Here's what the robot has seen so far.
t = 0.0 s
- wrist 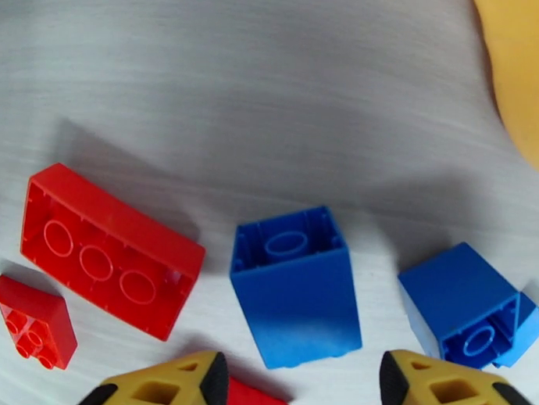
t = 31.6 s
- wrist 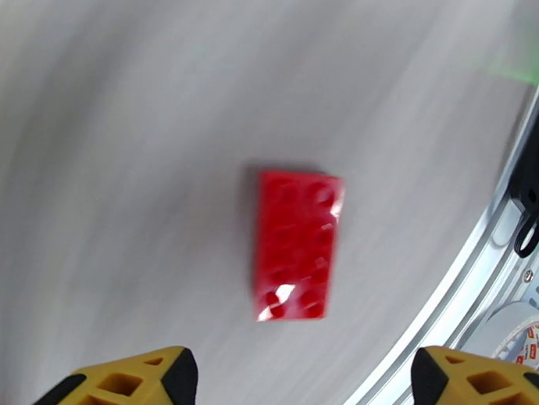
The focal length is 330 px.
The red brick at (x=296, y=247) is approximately 31 mm in width.
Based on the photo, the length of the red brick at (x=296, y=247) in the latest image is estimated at 59 mm.
